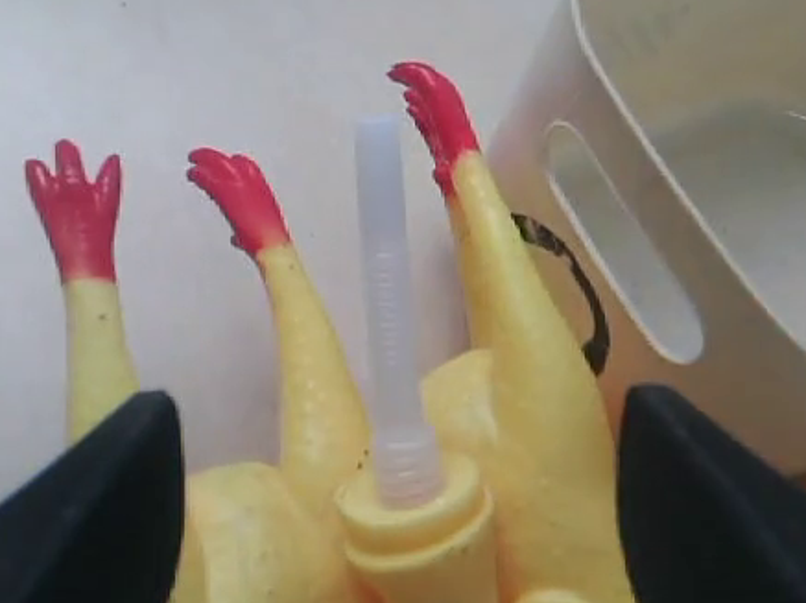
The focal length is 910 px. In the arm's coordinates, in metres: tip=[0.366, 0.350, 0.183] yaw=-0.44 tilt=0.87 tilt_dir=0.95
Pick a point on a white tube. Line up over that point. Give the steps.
White tube: pixel (384, 286)
Going straight down, the gripper lands at: (280, 573)
Gap right in the picture ≈ 0.016 m
Gap up in the picture ≈ 0.064 m
Picture right, in the arm's axes = (cos(yaw), sin(yaw)) = (cos(-0.44), sin(-0.44)) = (0.905, -0.426)
Picture up, in the arm's axes = (-sin(yaw), cos(yaw)) = (0.426, 0.905)
Move = gap right × picture right + gap up × picture up = 0.016 × (0.905, -0.426) + 0.064 × (0.426, 0.905) = (0.042, 0.051) m
Goal = tip + move = (0.366, 0.350) + (0.042, 0.051) = (0.408, 0.401) m
Distance to move = √(0.042² + 0.051²) = 0.066 m
Lined up before moving (within 0.02 m)? 0.066 ≥ 0.02, so no
